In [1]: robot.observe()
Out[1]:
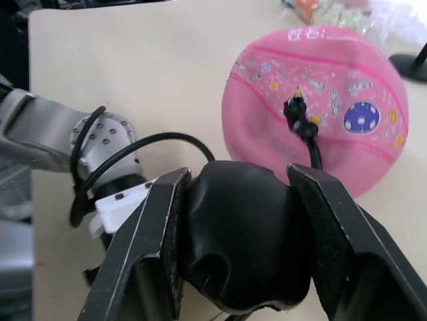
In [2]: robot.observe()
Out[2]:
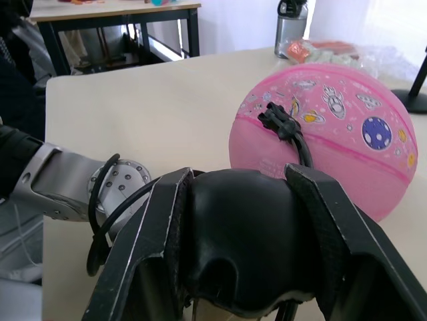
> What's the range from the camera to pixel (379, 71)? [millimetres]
Around 598 millimeters.
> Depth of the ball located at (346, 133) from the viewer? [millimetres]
Around 205 millimeters.
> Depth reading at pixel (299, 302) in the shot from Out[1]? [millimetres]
Around 71 millimeters.
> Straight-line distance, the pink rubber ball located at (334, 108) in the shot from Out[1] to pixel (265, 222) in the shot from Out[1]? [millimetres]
Around 180 millimeters.
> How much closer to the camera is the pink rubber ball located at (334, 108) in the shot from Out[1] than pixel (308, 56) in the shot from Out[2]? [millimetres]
446 millimeters.
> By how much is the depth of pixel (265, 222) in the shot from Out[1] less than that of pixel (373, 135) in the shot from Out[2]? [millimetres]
135 millimeters.
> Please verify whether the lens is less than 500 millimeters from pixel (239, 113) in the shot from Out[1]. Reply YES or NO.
YES.
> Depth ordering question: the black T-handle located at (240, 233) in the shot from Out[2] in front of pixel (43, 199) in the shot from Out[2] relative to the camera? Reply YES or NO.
YES.
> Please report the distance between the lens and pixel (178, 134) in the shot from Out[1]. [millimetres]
Around 230 millimeters.
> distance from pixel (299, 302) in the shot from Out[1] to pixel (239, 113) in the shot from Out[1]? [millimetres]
Around 192 millimeters.
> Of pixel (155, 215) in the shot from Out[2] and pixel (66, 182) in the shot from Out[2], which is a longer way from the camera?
Pixel (66, 182) in the shot from Out[2].
